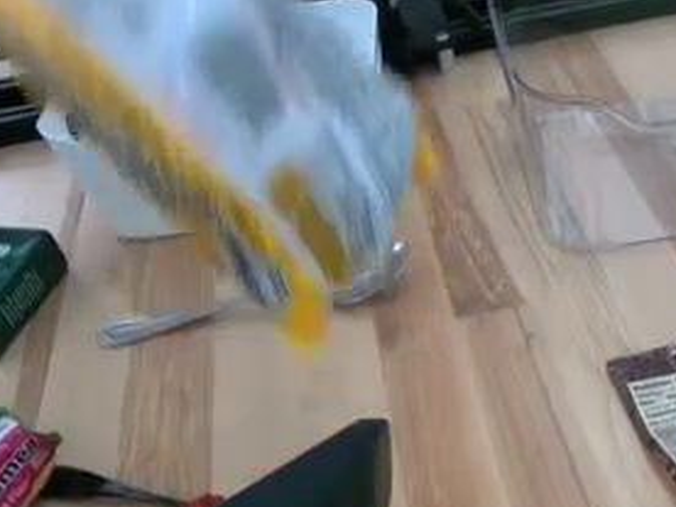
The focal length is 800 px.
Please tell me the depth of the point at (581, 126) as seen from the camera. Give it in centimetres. Roughly 39.5 centimetres from the viewpoint.
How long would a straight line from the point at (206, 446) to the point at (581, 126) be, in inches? 9.6 inches or so.
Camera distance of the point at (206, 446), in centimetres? Around 40.1 centimetres.
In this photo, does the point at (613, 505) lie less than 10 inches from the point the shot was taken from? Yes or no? No.
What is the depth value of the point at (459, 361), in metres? Around 0.405 metres.
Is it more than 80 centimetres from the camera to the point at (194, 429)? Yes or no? No.
